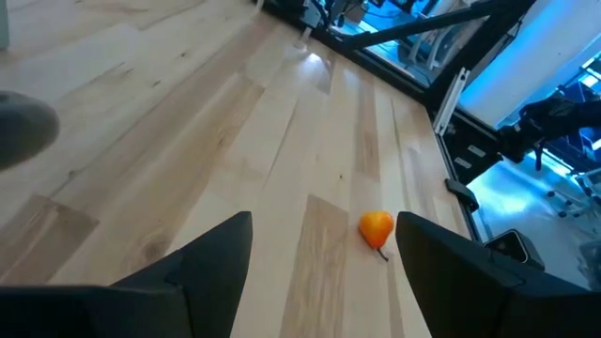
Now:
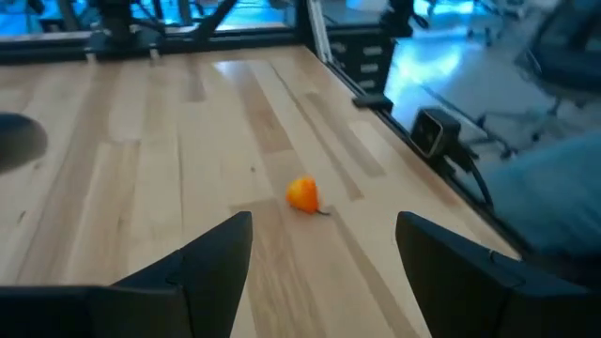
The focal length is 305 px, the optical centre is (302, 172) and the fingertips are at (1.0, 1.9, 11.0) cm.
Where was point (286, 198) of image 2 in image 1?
[359, 221]
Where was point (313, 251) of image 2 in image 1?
[359, 280]
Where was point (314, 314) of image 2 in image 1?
[337, 329]
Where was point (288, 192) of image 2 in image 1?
[364, 217]
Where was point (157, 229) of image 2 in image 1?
[246, 168]
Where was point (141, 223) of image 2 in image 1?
[235, 154]
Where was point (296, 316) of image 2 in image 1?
[322, 321]
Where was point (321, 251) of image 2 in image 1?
[366, 285]
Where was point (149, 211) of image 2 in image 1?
[246, 149]
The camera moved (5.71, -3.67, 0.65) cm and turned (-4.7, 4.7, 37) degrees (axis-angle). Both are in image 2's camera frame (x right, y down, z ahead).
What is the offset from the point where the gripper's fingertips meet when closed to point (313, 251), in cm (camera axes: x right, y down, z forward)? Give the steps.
Match in image 1: (359, 280)
Lens distortion: small
With the camera's turn undone = (359, 280) rotated by (4.7, -4.7, -37) degrees = (378, 207)
Parallax in x = 378 - 313 = 65 px
Pixels from centre = 378 - 302 = 76 px
Depth = (focal length * move right - pixels from centre * move ahead) / parallax = (305 * 5.71 - 76 * 0.65) / 65 = (1741.55 - 49.4) / 65 = 1692.15 / 65 = 26.0 cm
Right of the camera = (x - centre x) * depth / focal length = (313 - 302) * 26.0 / 305 = 0.9 cm
Down from the camera = (y - centre y) * depth / focal length = (251 - 172) * 26.0 / 305 = 6.7 cm
Offset = (right, down, depth) - fingertips = (0.9, 6.7, 26.0) - (1.0, 1.9, 11.0) = (-0.1, 4.8, 15.0) cm
Would closing now pinch that exact spot? no
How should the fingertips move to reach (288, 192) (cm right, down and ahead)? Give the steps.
Match in image 1: (364, 217)
Lens distortion: small
With the camera's turn undone = (364, 217) rotated by (4.7, -4.7, -37) degrees = (346, 155)
Parallax in x = 346 - 288 = 58 px
Pixels from centre = 346 - 302 = 44 px
Depth = (focal length * move right - pixels from centre * move ahead) / parallax = (305 * 5.71 - 44 * 0.65) / 58 = (1741.55 - 28.6) / 58 = 1712.95 / 58 = 29.5 cm
Right of the camera = (x - centre x) * depth / focal length = (288 - 302) * 29.5 / 305 = -1.4 cm
Down from the camera = (y - centre y) * depth / focal length = (192 - 172) * 29.5 / 305 = 1.9 cm
Offset = (right, down, depth) - fingertips = (-1.4, 1.9, 29.5) - (1.0, 1.9, 11.0) = (-2.4, 0.0, 18.5) cm
Would closing now pinch that exact spot? no
